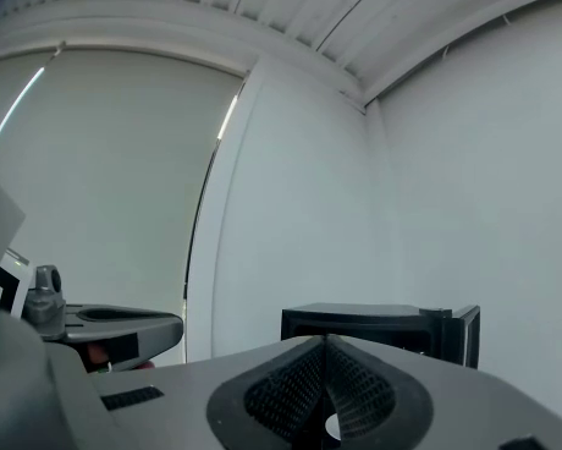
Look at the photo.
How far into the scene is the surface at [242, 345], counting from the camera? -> I'd estimate 71.6 centimetres.
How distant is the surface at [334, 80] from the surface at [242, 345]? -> 206.0 centimetres
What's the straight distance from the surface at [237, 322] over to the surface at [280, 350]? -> roughly 76.8 centimetres
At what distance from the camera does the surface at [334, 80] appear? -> Estimated at 141.8 centimetres.
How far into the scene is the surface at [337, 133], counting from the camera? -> Somewhere near 130.8 centimetres.
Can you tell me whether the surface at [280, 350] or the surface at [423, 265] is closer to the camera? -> The surface at [280, 350], it seems.
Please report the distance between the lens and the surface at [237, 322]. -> Close to 74.2 centimetres.
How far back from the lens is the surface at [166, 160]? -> Depth: 100.0 centimetres.
